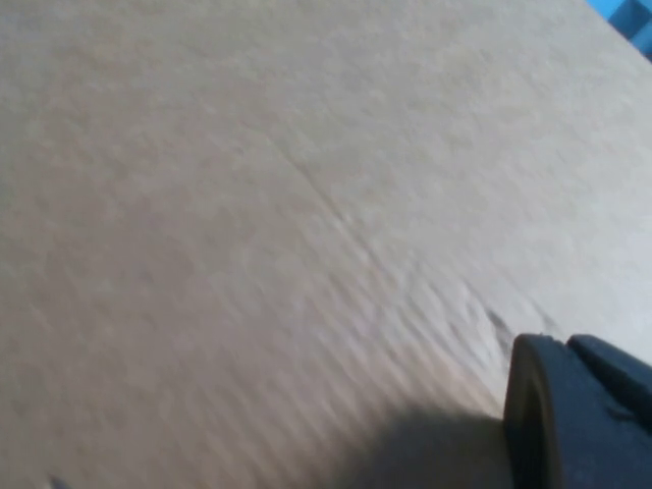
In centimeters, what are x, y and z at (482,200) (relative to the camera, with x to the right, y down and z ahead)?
(3.8, -1.2, 14.8)

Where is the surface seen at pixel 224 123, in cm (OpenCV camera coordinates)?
(-2.1, -2.7, 13.3)

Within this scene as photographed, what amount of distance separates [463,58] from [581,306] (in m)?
0.078

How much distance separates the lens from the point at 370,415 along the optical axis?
109 millimetres

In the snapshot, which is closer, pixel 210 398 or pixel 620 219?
pixel 210 398

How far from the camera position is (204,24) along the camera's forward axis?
14.7cm

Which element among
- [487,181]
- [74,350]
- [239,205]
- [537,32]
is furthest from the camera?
[537,32]

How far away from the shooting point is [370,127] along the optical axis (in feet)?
0.485

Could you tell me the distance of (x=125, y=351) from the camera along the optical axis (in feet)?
0.330

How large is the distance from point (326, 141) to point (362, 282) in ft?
0.119

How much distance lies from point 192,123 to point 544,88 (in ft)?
0.356

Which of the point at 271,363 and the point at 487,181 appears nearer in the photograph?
the point at 271,363

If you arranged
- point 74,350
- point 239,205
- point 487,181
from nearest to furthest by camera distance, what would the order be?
point 74,350, point 239,205, point 487,181

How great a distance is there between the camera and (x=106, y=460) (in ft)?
0.300

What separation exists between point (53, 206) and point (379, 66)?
0.295 ft

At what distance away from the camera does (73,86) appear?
12.5 cm

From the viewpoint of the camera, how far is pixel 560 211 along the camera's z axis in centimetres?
15.6

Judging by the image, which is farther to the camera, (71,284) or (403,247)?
(403,247)

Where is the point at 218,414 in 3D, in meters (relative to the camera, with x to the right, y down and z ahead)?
(-0.017, 0.026, 0.100)

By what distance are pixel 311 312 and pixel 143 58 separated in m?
0.067

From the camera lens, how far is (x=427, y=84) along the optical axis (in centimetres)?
16.4

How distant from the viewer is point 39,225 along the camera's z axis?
10.7cm

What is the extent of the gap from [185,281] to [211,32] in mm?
68
